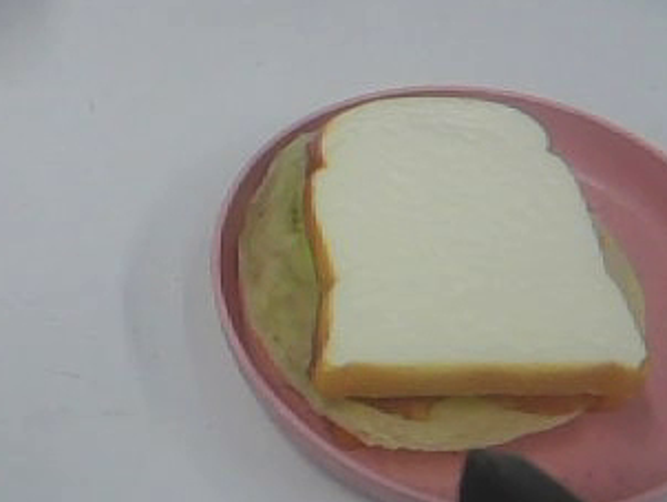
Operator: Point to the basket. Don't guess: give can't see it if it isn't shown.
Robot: can't see it
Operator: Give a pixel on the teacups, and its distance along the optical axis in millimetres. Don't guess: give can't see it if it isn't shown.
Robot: can't see it
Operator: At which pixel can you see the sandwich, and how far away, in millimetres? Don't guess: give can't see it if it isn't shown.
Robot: (460, 259), 409 millimetres
